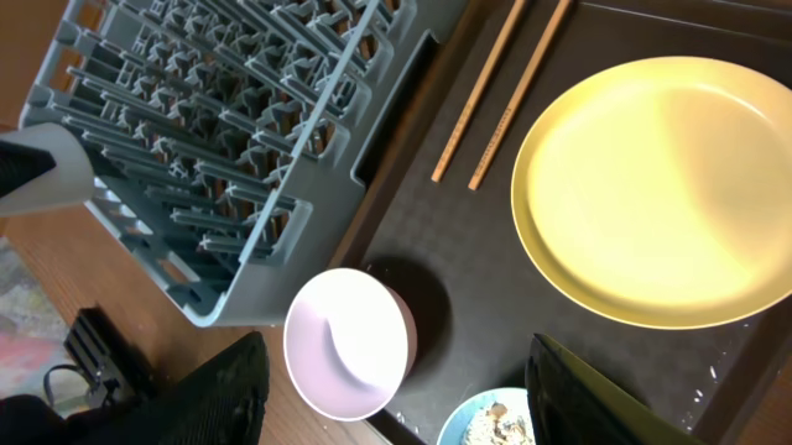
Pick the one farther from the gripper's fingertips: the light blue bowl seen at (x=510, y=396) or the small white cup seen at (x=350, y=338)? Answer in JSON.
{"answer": "small white cup"}
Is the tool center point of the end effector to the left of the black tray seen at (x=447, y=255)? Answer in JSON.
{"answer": true}
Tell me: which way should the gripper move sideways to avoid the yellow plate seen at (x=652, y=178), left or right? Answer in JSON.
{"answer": "left"}
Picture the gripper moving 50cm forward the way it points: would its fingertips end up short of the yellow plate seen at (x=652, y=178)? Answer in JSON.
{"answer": false}
